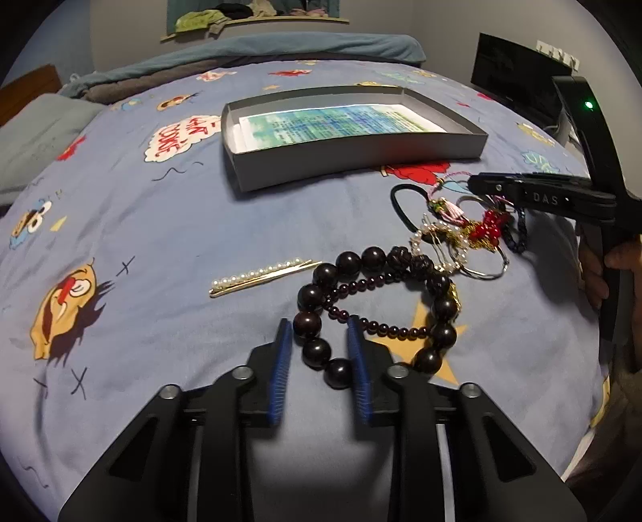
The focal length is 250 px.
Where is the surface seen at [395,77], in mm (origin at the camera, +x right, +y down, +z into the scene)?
(235, -585, 581)

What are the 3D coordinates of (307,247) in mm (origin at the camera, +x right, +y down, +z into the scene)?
(-8, -11, 154)

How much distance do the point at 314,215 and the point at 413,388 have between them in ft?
0.438

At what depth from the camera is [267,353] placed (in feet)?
0.291

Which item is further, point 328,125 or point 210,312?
point 328,125

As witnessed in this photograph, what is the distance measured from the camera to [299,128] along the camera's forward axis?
10.70 inches

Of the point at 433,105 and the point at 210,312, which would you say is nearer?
the point at 210,312

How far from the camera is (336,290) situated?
134mm

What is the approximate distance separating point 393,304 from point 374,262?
0.026 m

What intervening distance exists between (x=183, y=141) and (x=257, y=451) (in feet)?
1.118

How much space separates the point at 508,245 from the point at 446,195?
0.070 meters

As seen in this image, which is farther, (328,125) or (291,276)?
(328,125)

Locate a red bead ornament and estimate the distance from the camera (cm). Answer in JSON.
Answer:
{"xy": [487, 227], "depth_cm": 15.6}

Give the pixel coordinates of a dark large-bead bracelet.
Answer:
(317,349)

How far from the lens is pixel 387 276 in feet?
0.453

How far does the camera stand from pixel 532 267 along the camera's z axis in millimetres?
140

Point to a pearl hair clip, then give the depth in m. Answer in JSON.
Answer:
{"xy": [261, 275], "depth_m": 0.140}

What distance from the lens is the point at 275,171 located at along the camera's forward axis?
0.602 feet

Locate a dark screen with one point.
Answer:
(513, 76)

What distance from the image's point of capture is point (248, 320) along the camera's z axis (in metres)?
0.121

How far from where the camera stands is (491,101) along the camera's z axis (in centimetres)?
57.1

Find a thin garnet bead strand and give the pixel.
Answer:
(361, 287)
